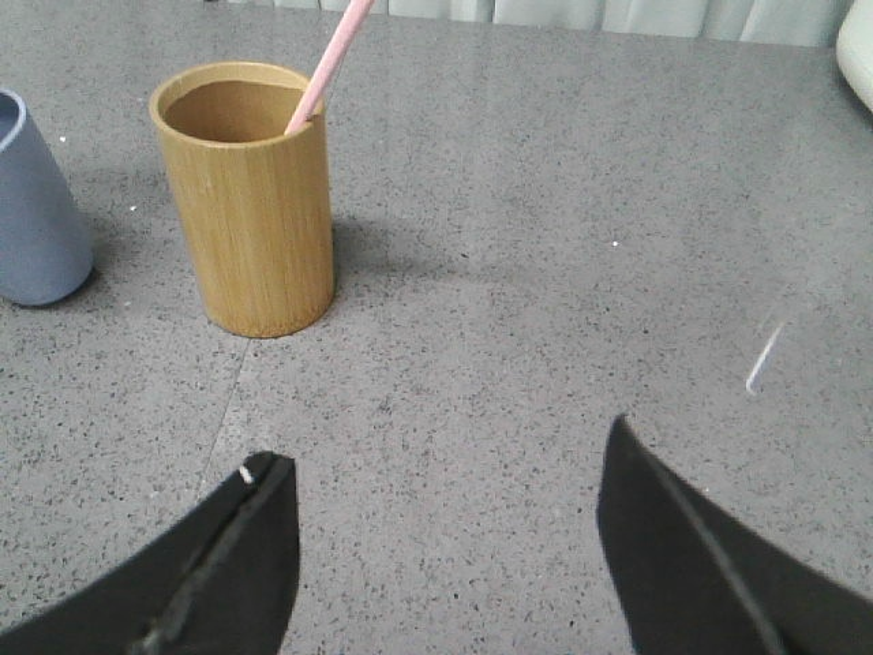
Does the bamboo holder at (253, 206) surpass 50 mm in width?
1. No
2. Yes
2
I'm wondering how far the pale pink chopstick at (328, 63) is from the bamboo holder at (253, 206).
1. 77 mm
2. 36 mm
1
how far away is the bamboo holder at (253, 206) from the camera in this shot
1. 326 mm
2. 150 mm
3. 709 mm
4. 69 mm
1
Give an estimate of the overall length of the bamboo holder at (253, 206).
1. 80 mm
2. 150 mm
2
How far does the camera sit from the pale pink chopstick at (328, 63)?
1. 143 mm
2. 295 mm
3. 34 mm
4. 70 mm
2
